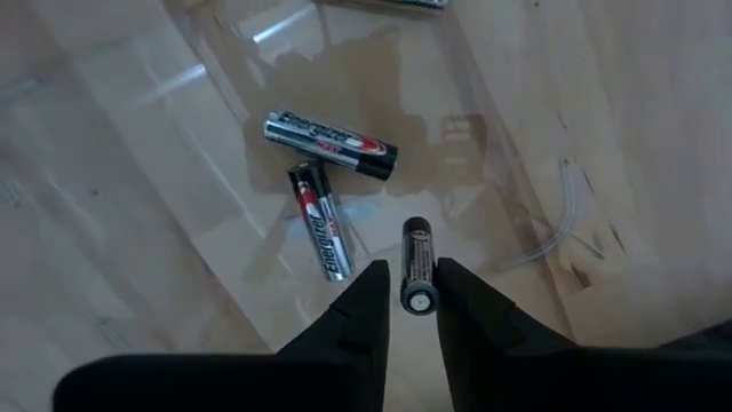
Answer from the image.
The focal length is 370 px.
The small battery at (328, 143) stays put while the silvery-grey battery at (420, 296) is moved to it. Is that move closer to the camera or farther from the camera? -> farther
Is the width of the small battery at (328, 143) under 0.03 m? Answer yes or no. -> yes
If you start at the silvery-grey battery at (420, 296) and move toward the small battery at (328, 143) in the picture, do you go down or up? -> up
